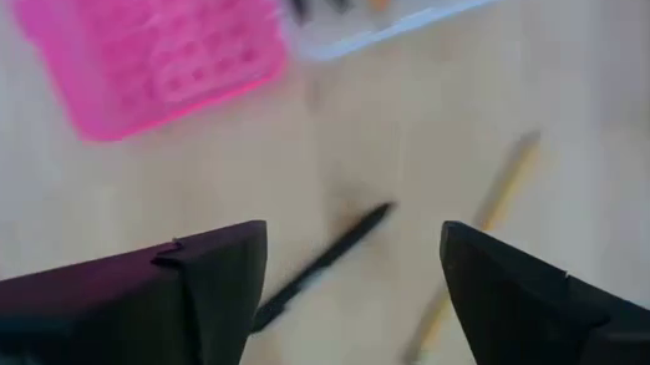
Of point <529, 120> and point <524, 263>, the one nearer the lens is point <524, 263>.
As the crow flies, the black pen seen at <328, 258> to point <443, 329> is 10 cm.
Straight-line distance, the tan pencil seen at <508, 187> to point <369, 339>: 14 cm.
